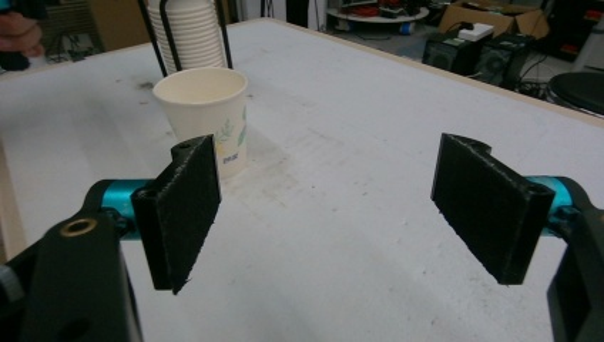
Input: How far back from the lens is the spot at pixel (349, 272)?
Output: About 20.7 cm.
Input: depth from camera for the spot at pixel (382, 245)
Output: About 22.3 cm.
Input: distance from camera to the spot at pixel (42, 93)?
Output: About 42.8 cm.
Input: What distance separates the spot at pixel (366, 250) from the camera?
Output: About 22.1 cm.
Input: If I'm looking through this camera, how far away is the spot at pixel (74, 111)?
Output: About 38.5 cm.
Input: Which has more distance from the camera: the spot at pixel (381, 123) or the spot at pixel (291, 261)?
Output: The spot at pixel (381, 123).
